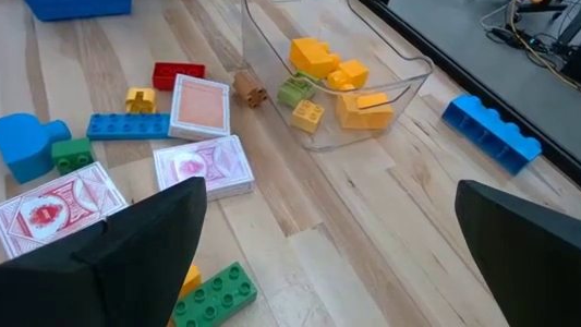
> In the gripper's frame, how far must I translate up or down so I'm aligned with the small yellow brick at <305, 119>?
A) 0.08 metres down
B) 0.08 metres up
A) 0.08 metres down
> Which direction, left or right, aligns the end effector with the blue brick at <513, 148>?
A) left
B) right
B) right
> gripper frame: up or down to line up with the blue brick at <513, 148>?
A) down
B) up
A) down
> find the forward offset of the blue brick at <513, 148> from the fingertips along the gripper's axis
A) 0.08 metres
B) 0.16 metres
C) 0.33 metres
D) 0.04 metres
C) 0.33 metres
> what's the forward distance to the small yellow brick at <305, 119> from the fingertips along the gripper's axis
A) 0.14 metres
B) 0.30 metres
B) 0.30 metres
